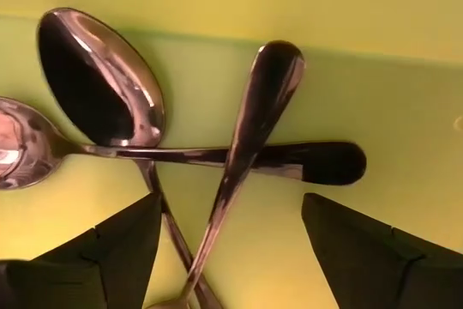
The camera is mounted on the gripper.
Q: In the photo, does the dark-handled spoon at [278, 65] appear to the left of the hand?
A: Nope
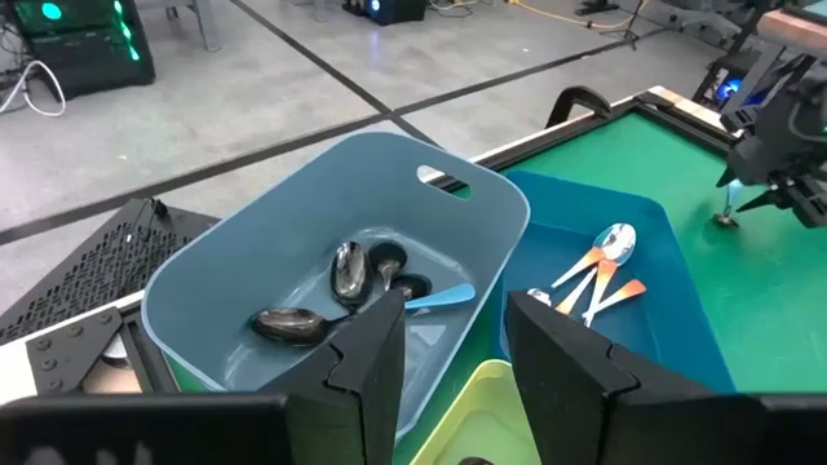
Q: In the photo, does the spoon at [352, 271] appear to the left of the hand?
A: Yep
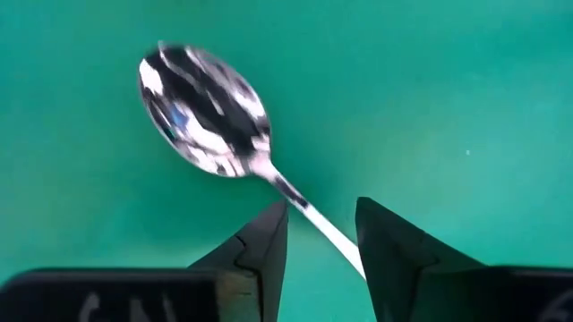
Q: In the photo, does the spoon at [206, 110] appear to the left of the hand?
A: Yep
